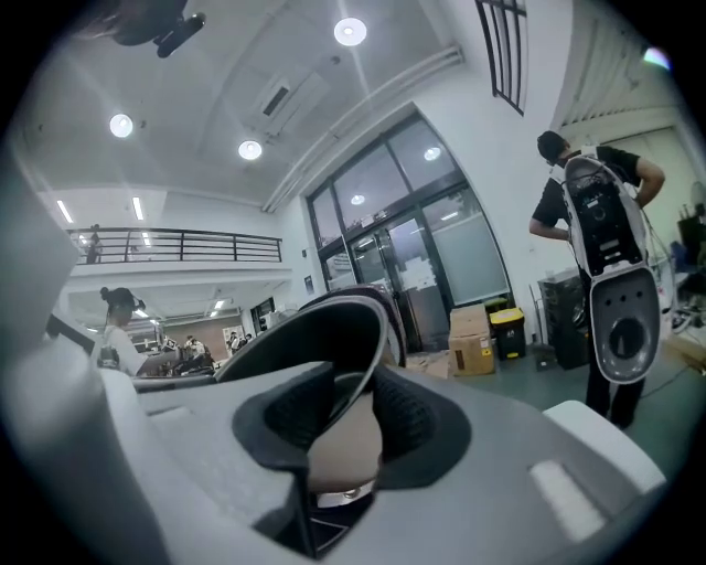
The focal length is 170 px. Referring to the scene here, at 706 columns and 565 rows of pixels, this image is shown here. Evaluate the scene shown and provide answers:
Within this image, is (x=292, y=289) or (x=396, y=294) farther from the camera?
(x=292, y=289)

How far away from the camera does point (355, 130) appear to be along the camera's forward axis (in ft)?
9.26

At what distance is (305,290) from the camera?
4.08m

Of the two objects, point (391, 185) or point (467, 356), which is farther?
point (391, 185)

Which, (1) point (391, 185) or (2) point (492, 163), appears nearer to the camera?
(2) point (492, 163)

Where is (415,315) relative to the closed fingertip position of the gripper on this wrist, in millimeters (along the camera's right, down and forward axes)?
(1055, 501, 2694)

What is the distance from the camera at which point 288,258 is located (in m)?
4.46

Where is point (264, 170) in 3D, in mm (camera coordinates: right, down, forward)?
(-2362, -2928, 3505)

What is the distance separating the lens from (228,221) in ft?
11.72

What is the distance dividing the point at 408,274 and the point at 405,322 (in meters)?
0.88

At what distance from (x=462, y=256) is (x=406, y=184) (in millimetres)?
1609

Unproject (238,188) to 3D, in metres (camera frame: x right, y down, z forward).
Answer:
(-3.202, -2.621, 3.651)

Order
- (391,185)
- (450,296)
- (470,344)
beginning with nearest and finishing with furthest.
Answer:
(470,344), (450,296), (391,185)

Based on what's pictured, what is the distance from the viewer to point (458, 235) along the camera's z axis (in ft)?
7.56

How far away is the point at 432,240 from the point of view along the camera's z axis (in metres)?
2.54

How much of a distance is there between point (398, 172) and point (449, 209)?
122.1 centimetres

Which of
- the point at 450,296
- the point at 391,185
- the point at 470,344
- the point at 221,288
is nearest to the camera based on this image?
the point at 470,344

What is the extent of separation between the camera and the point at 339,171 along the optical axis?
3.60m

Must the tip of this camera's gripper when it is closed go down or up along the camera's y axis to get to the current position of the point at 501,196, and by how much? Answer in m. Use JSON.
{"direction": "up", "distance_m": 1.210}

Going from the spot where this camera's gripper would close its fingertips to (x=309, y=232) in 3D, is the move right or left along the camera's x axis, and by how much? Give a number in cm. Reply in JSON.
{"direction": "left", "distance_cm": 117.0}

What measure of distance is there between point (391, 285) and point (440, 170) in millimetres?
2227

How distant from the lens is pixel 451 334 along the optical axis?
183.3 cm

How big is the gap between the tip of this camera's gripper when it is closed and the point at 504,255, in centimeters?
265.4

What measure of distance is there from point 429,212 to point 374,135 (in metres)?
2.18

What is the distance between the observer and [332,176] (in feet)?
12.25

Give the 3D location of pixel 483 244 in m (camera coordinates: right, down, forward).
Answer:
(1.906, -0.582, 2.087)

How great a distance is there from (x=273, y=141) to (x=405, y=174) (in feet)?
9.90
